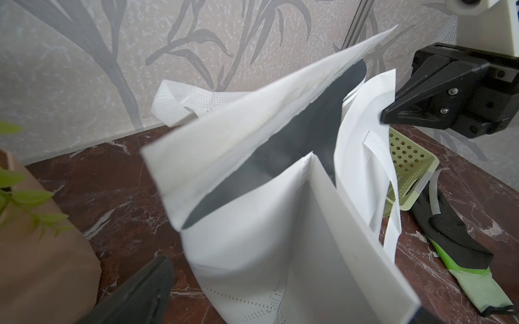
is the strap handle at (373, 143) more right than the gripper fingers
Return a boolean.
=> True
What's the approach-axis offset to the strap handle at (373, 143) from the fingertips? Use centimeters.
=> 12.2
